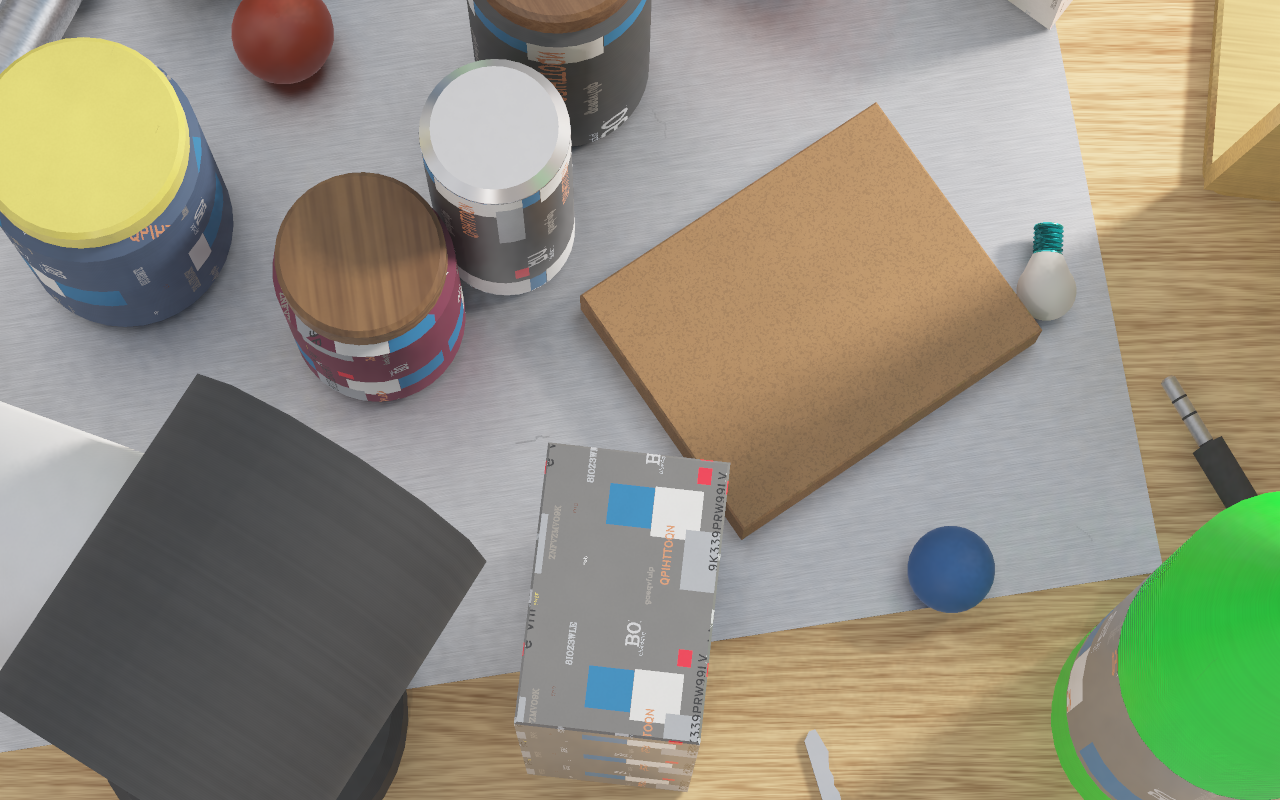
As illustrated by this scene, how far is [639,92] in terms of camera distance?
1181 mm

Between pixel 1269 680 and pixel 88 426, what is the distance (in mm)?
492

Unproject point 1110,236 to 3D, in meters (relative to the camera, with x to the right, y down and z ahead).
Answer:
(0.184, -0.064, 1.191)

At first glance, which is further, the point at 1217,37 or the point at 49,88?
the point at 1217,37

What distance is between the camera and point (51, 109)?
1.072 meters

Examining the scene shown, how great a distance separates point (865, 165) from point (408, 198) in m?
0.191

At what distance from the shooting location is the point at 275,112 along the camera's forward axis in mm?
1198

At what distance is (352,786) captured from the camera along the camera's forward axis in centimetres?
110.6

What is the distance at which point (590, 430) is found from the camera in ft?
3.844

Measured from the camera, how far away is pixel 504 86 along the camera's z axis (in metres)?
1.061

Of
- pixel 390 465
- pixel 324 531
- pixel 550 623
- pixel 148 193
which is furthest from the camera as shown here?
pixel 390 465

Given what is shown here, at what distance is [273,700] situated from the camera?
2.332 feet

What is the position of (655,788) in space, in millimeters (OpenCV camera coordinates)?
(6, 146, 1140)

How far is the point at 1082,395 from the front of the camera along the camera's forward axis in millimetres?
1176

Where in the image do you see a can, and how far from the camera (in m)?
(501, 173), 1.054 m

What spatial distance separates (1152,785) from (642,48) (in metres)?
0.331

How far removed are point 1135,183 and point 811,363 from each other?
15.4 cm

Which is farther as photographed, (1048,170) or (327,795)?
(1048,170)
